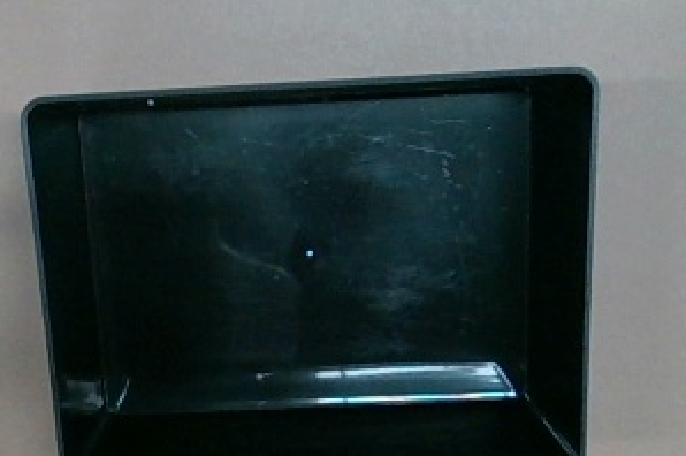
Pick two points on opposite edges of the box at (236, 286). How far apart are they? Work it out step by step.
Actual size: about 32.7 cm
Endpoints: (43, 296), (588, 269)
Size in pixels = sqrt((588 - 43)^2 + (296 - 269)^2) = 546 px
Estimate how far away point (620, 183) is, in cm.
59.8
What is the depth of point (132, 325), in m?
0.638
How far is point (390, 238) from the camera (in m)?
0.614
